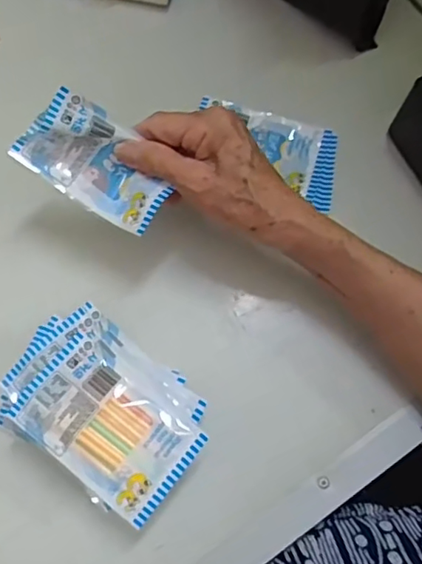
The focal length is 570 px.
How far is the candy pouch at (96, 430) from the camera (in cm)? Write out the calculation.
Edge pixels: (47, 363), (182, 475)
Real span ≈ 10.5 cm
Span in the image = √((182 - 47)² + (475 - 363)²) = 175 px
Distance = focal length · real span / span in the image = 570 · 10.5 / 175 = 34.2 cm
